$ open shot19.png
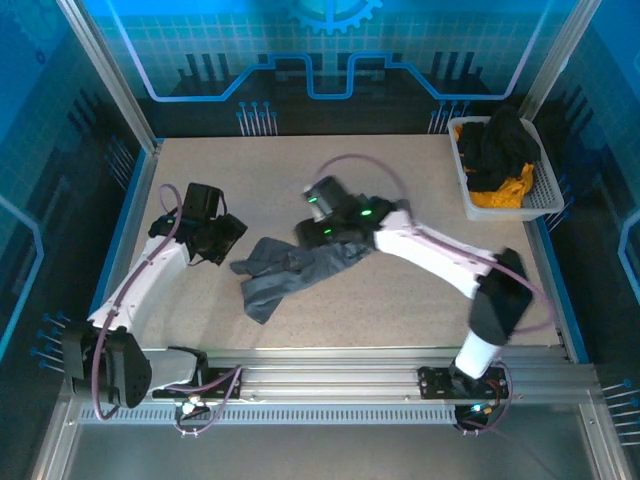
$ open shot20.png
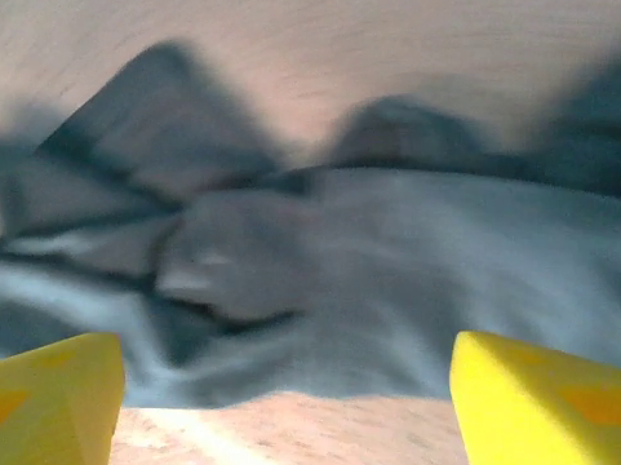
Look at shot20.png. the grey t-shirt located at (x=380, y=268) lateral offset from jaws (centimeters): 4.2 right
